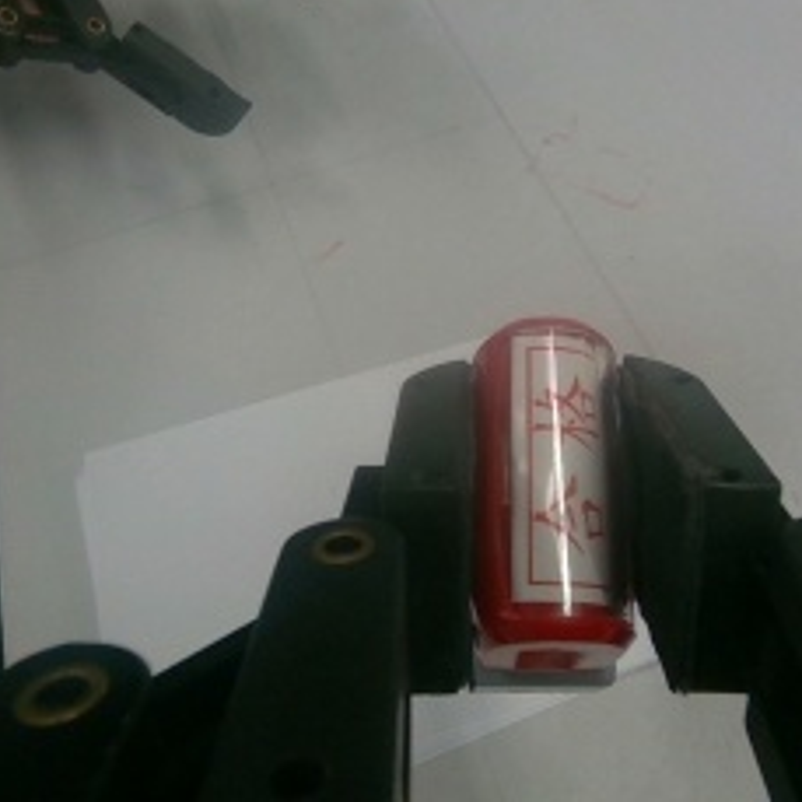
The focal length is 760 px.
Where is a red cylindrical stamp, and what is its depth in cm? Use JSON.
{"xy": [548, 583], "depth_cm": 8.7}
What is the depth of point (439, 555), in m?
0.077
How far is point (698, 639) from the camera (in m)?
0.076
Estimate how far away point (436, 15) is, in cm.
32.9
